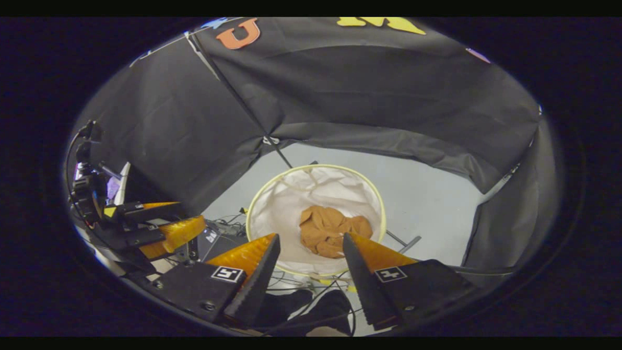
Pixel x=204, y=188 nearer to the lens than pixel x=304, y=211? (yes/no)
no

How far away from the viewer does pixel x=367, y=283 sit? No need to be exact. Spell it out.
sixty-eight millimetres

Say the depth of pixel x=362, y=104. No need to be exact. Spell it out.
six hundred twenty-two millimetres

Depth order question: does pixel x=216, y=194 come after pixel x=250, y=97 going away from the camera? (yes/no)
yes

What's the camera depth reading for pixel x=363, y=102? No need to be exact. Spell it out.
six hundred ten millimetres

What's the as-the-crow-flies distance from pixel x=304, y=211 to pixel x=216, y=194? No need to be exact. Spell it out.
nine hundred ten millimetres

